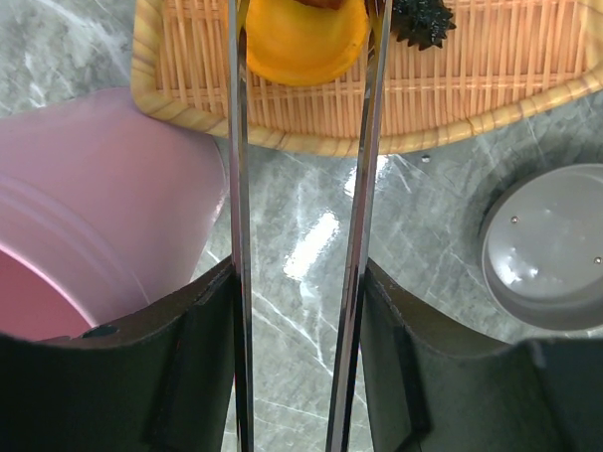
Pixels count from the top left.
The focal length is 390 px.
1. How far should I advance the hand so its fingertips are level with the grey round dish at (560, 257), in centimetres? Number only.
6.6
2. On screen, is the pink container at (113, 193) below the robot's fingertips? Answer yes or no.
No.
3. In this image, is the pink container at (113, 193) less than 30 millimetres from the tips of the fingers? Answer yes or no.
No.
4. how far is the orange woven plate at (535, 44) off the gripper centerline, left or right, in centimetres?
right 11.5
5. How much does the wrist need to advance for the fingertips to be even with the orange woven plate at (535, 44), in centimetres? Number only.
11.0
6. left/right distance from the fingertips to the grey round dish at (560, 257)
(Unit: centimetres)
right 17.1
